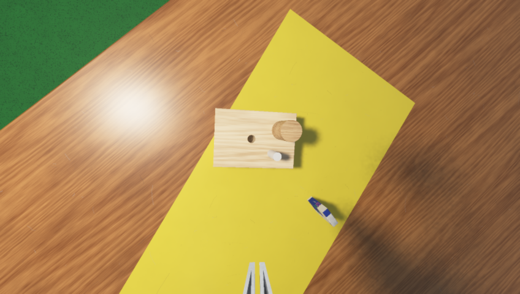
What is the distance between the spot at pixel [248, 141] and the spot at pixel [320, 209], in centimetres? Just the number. 14.2
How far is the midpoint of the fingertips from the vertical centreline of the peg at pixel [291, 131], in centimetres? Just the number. 9.4
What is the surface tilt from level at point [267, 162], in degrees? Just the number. 0
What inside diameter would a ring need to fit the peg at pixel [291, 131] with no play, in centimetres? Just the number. 2.6
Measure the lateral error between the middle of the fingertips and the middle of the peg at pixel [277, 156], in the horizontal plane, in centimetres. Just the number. 6.3
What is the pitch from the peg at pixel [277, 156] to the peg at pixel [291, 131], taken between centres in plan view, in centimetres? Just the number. 3.5
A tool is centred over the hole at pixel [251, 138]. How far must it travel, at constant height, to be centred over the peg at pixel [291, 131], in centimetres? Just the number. 4.2
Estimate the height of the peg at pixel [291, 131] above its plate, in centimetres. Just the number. 4.8
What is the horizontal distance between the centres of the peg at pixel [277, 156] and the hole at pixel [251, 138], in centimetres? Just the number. 3.4
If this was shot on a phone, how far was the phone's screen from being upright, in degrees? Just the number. 79
